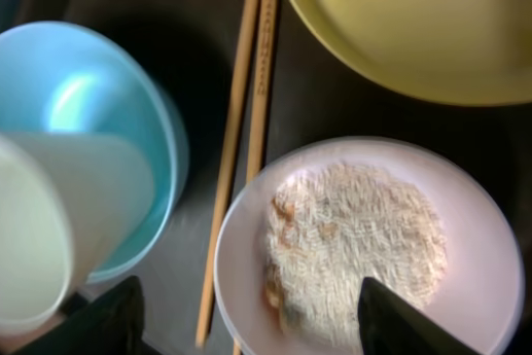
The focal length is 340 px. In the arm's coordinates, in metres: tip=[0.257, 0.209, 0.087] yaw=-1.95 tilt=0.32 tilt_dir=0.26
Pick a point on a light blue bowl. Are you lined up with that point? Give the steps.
Light blue bowl: at (49, 80)
Where the gripper would land: (280, 217)
Error right in the image ≈ -0.122 m
Error up in the image ≈ 0.073 m
Image right, in the arm's axes = (cos(yaw), sin(yaw)) = (cos(-1.95), sin(-1.95)) = (-0.370, -0.929)
Image up, in the arm's axes = (-sin(yaw), cos(yaw)) = (0.929, -0.370)
Move = error right × image right + error up × image up = -0.122 × (-0.370, -0.929) + 0.073 × (0.929, -0.370) = (0.113, 0.086) m
Target = tip + move = (0.257, 0.209) + (0.113, 0.086) = (0.370, 0.295) m
Length of the move = √(0.113² + 0.086²) = 0.142 m
Lined up (within 0.02 m)? 0.142 ≥ 0.02, so no
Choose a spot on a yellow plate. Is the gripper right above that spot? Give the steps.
Yellow plate: at (454, 51)
Where the gripper would land: (280, 217)
Error right in the image ≈ 0.079 m
Error up in the image ≈ 0.084 m
Image right, in the arm's axes = (cos(yaw), sin(yaw)) = (cos(-1.95), sin(-1.95)) = (-0.370, -0.929)
Image up, in the arm's axes = (-sin(yaw), cos(yaw)) = (0.929, -0.370)
Move = error right × image right + error up × image up = 0.079 × (-0.370, -0.929) + 0.084 × (0.929, -0.370) = (0.049, -0.104) m
Target = tip + move = (0.257, 0.209) + (0.049, -0.104) = (0.306, 0.105) m
Length of the move = √(0.049² + (-0.104)²) = 0.115 m
Lined up (within 0.02 m)? 0.115 ≥ 0.02, so no
